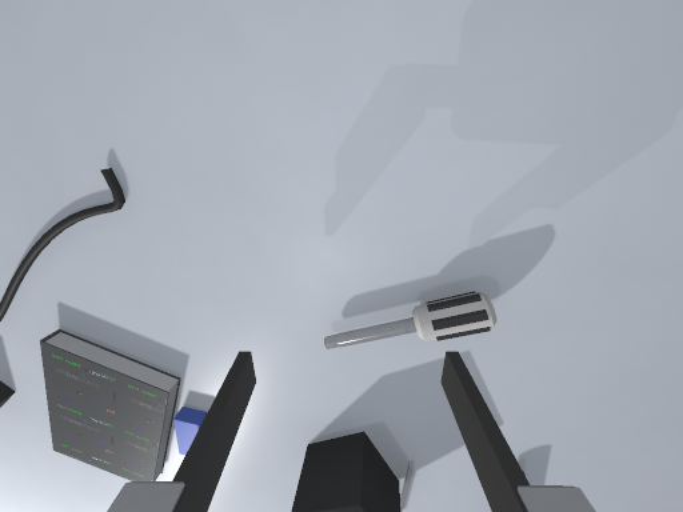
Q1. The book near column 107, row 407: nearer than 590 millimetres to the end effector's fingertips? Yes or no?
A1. Yes.

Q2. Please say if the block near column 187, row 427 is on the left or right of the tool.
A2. Left.

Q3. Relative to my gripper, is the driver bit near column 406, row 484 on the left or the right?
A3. Right.

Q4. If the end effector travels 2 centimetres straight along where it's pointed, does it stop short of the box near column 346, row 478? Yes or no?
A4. Yes.

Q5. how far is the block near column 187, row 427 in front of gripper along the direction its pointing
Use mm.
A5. Roughly 81 millimetres.

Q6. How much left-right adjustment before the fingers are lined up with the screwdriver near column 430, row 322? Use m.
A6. Right by 0.050 metres.

